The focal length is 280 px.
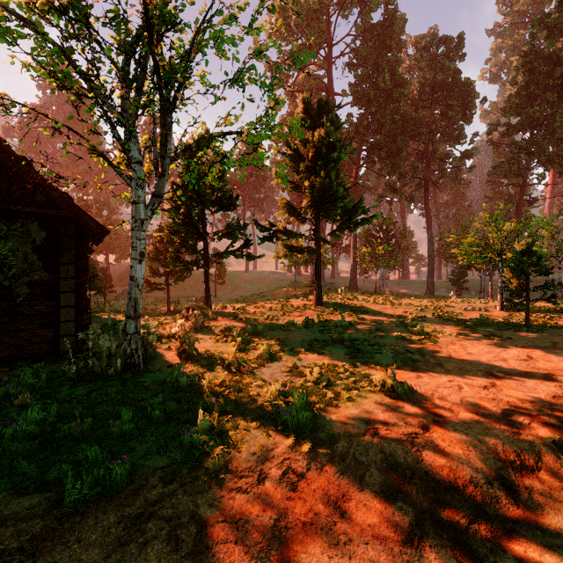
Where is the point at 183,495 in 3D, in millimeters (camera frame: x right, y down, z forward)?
(-1059, 2313, 3039)

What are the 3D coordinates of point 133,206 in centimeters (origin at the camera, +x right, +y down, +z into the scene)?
(-344, -174, 653)

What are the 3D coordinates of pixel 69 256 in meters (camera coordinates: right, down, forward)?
(-5.45, -0.65, 7.25)

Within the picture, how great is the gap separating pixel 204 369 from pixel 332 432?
12.4 ft

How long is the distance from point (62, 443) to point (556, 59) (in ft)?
137

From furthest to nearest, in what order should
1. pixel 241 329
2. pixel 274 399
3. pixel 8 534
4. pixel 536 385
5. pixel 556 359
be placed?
pixel 241 329
pixel 556 359
pixel 536 385
pixel 274 399
pixel 8 534

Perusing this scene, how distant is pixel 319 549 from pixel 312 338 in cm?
743

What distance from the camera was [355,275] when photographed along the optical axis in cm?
3133

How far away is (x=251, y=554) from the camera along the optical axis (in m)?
2.60

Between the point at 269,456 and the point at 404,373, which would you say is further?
the point at 404,373

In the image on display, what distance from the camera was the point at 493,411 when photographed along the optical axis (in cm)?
493

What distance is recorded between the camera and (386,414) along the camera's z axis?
475cm

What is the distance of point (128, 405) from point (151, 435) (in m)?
1.03

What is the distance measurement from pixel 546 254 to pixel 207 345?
27430 mm

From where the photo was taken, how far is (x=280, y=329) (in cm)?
1135

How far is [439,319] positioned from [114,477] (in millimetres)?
13190

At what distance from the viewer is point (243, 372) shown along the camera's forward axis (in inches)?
260

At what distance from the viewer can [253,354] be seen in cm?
816

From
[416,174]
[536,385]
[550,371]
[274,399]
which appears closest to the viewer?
[274,399]

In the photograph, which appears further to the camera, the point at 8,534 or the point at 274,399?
the point at 274,399

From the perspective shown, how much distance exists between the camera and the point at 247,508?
296cm

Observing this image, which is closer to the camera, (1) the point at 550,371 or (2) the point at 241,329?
(1) the point at 550,371

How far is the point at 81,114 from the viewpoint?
172 ft
